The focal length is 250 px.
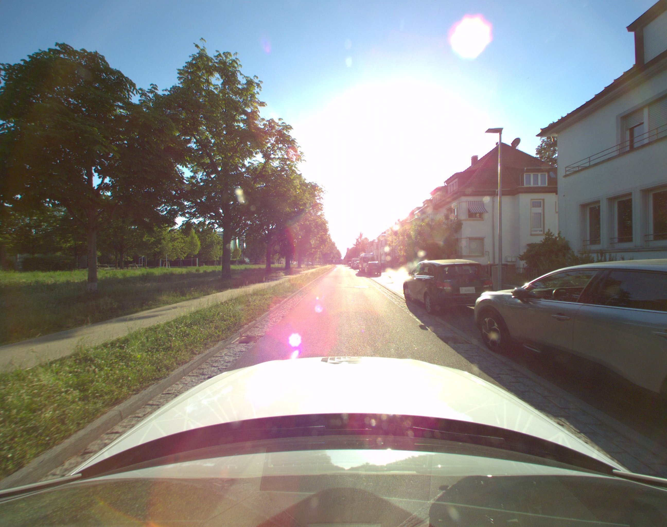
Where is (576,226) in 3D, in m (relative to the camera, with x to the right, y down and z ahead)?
(9.20, -1.34, 9.66)

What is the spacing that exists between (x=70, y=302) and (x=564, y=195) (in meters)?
17.3

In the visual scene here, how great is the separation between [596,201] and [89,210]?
17.7m

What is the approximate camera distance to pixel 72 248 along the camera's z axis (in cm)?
3807

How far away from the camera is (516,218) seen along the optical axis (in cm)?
2071

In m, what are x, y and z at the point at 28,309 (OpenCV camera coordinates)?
(-6.89, 1.05, 5.56)

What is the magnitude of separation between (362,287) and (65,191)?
12422 millimetres

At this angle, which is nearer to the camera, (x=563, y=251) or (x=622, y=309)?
(x=622, y=309)

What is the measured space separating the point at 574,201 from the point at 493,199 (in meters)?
12.0

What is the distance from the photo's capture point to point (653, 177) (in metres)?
7.23

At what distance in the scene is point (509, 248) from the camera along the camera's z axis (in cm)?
2080

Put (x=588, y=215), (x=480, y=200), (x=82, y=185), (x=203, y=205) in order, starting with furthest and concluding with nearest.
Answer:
(x=480, y=200)
(x=203, y=205)
(x=588, y=215)
(x=82, y=185)

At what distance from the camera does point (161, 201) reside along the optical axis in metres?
10.8

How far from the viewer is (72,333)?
475cm

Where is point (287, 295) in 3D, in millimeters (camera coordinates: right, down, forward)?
(-2235, 1443, 10917)

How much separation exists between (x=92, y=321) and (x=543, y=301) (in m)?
8.77

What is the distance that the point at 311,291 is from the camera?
13197 mm

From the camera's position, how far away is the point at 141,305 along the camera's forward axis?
7.80 m

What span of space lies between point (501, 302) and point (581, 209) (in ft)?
29.3

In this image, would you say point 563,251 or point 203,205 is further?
point 203,205

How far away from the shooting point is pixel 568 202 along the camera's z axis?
32.7ft

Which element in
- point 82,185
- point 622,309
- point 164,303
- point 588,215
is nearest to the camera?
point 622,309

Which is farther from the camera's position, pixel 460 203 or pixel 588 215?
pixel 460 203
